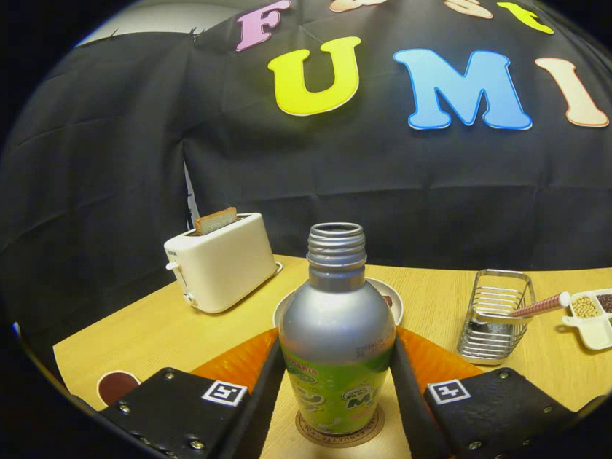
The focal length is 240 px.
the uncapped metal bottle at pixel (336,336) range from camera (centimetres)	9.4
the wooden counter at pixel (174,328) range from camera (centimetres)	37.6
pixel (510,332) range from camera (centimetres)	15.6
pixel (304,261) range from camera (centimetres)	59.2
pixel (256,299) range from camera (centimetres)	44.7
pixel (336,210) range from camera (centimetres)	64.3
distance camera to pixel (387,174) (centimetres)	54.3
